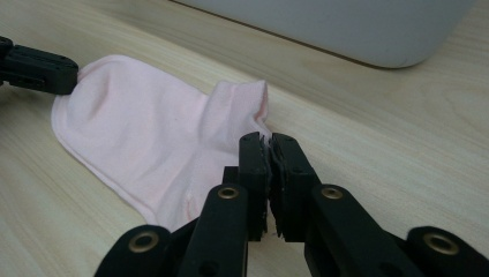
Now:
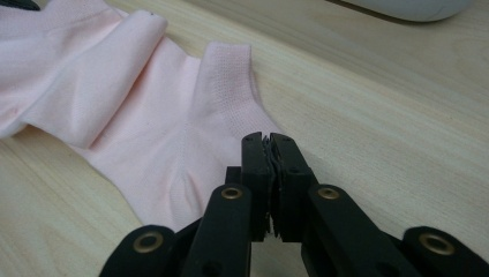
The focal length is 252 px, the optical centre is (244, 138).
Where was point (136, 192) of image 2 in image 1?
[158, 218]
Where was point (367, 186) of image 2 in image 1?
hidden
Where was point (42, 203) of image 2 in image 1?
[82, 229]
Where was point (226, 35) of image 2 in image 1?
[230, 81]
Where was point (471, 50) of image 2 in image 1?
[435, 91]
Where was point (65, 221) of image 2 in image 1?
[101, 243]
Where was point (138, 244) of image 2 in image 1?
on the gripper
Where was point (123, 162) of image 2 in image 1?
[147, 193]
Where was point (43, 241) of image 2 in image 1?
[84, 260]
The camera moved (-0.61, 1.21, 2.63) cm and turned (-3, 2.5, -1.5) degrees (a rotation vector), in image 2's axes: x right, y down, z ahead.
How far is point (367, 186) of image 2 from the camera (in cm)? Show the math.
In image 1: hidden, so can't triangulate
Depth by eye ≈ 10.8 cm
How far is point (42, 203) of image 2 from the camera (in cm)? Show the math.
In image 1: (82, 229)
Lens distortion: small
Without the rotation = (82, 229) rotated by (3, -2.5, 1.5) degrees = (67, 212)
Parallax in x = 67 - 42 = 25 px
Pixels from centre = 67 - 244 = -177 px
Depth = (focal length * move right - pixels from centre * move ahead) / parallax = (252 * (-0.61) - (-177) * 2.63) / 25 = (-153.72 - (-465.51)) / 25 = 311.79 / 25 = 12.5 cm
